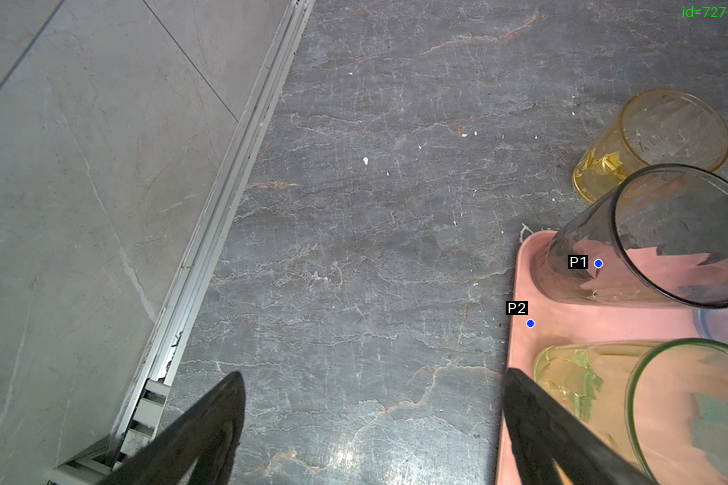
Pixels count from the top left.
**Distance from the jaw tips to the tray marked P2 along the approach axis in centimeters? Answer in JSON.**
{"value_cm": 15}

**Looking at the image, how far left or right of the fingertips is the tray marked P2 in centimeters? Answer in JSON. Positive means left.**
{"left_cm": -16}

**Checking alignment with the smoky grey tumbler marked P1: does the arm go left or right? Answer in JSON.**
{"value": "right"}

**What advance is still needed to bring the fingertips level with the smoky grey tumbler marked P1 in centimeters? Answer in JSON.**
{"value_cm": 9}

